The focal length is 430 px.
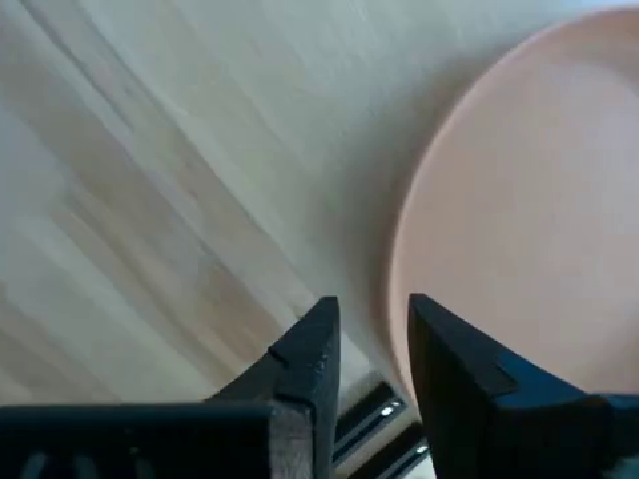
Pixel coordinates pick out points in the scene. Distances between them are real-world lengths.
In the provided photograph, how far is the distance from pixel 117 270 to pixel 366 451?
0.790 feet

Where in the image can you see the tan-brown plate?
[566,200]

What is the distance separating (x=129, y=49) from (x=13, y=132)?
8.1 cm

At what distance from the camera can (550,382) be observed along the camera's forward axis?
0.204 ft

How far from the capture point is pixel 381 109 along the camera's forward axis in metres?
0.302

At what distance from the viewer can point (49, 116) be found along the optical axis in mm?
255

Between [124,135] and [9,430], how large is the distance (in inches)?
10.30

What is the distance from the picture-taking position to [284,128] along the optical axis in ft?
0.949

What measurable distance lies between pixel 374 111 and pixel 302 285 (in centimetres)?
13.5

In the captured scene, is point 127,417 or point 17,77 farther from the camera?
point 17,77

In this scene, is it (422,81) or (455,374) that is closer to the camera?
(455,374)

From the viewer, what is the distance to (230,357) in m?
0.317

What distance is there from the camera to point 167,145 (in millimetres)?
274

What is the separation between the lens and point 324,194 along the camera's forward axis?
30.7 centimetres

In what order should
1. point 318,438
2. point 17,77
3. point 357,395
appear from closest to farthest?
point 318,438
point 17,77
point 357,395

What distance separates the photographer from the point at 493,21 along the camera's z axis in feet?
1.004

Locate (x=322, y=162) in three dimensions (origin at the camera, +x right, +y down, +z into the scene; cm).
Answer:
(0.3, -5.3, 30.1)

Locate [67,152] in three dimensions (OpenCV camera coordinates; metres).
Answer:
(-0.150, -0.052, 0.261)
